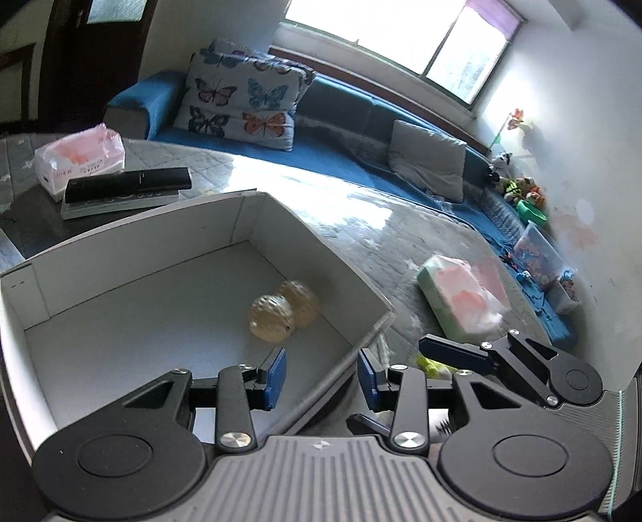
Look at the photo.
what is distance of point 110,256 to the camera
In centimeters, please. approx. 19.9 cm
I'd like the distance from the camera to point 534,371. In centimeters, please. approx. 14.5 cm
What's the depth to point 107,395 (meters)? approx. 0.163 m
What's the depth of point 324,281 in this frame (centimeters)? approx. 29.5 cm
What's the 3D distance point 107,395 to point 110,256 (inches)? approx. 4.4 in
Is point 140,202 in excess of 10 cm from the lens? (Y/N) Y
